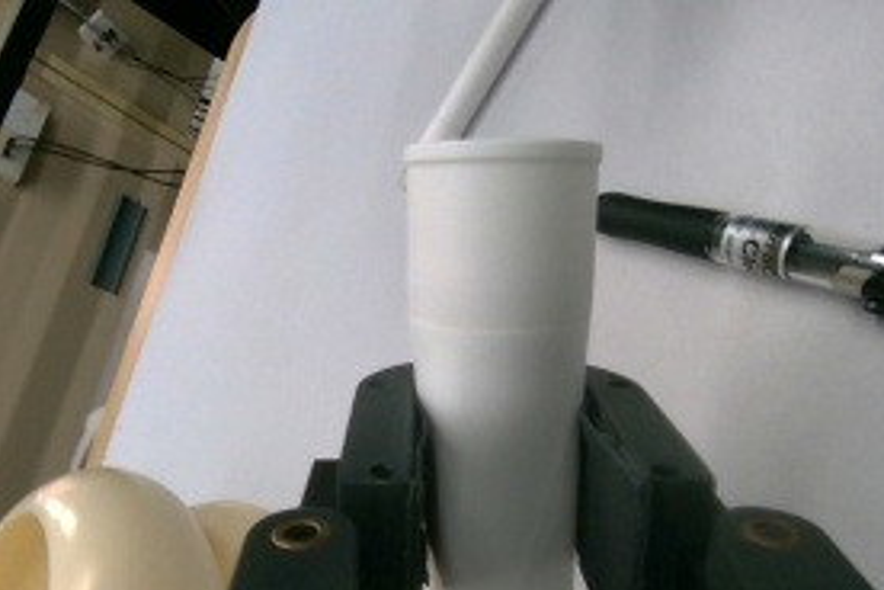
What's the minimum gripper opening that fits around the white cap located at (504, 238)? Tell me briefly.

20 mm, roughly.

Give me the depth of the white cap located at (504, 238). Tell me briefly.

I'd estimate 79 mm.

